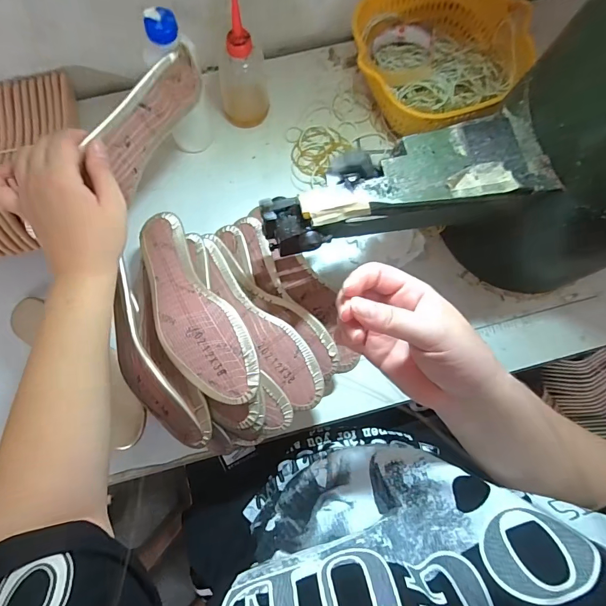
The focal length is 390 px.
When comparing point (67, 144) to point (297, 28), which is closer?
point (67, 144)

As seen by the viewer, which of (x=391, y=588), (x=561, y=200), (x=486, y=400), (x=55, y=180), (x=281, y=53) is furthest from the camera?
(x=281, y=53)

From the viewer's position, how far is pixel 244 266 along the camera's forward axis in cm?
48.0

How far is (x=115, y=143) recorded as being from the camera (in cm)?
36.2

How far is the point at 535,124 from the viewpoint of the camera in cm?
35.8

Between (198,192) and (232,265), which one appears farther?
(198,192)

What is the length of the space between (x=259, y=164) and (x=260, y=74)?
0.10m

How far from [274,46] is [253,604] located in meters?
0.65

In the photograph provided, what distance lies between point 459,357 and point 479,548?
0.12 m

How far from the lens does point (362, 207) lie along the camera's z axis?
0.34 metres

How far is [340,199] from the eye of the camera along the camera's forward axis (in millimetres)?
335

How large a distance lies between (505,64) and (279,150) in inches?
12.22

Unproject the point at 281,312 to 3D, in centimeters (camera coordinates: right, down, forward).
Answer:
(-2.5, 1.1, 43.4)

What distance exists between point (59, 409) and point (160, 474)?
3.434 feet

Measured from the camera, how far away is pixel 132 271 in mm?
476

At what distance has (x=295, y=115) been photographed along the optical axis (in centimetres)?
55.6

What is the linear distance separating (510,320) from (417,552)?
0.34m

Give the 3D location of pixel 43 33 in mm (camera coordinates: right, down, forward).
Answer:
(-304, -315, 452)

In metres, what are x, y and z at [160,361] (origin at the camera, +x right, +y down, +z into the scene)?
(-0.152, 0.062, 0.398)

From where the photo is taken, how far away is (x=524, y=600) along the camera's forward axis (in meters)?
0.20

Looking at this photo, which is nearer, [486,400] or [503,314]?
[486,400]

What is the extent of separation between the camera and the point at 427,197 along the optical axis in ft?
1.12

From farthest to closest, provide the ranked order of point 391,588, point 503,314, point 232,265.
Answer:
point 503,314
point 232,265
point 391,588
